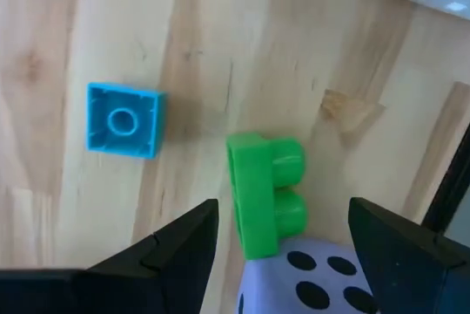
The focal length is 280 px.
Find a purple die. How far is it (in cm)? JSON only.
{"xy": [307, 279], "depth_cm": 14.3}
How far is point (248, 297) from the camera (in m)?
0.148
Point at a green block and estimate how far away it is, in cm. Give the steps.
Position in the image: (262, 202)
Endpoints: (264, 137), (276, 255)
Apparent size = √((276 − 264)² + (255 − 137)²) = 119 px
Real size ≈ 6.4 cm
Depth = focal length × real size / apparent size = 280 × 6.4 / 119 = 15.1 cm
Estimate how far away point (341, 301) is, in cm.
13.4
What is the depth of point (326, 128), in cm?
16.5
